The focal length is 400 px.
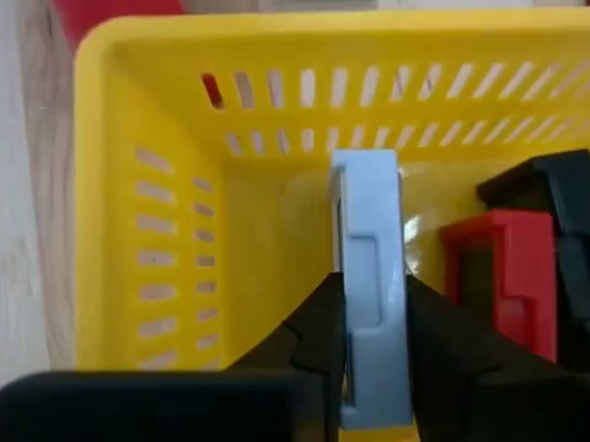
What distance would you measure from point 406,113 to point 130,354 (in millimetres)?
82

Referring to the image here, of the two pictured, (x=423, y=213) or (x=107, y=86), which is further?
(x=423, y=213)

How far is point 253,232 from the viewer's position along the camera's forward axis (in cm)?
12.4

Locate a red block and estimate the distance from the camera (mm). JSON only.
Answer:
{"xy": [500, 289], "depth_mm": 86}

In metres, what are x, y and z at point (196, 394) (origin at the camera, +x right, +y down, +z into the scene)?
(-0.009, 0.016, 0.037)

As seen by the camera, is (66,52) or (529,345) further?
(66,52)

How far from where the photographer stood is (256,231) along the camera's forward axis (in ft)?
0.41

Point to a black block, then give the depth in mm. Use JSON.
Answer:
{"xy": [568, 263], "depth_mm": 88}

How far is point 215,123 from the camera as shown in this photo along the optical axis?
0.10 metres

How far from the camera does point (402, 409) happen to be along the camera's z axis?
8.1 centimetres

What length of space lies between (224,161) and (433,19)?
69 millimetres

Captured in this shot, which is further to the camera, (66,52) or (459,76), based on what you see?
(66,52)

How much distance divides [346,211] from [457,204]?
0.05 meters

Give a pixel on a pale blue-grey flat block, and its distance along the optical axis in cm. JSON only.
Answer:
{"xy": [370, 247], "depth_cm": 8.8}

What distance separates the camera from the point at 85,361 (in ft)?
0.22

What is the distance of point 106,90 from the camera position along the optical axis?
75mm

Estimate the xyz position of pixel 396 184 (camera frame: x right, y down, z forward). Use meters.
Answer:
(0.023, -0.008, 0.089)

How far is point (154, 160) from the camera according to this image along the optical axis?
0.09 m

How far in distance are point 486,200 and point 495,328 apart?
48 millimetres

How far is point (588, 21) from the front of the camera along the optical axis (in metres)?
0.07
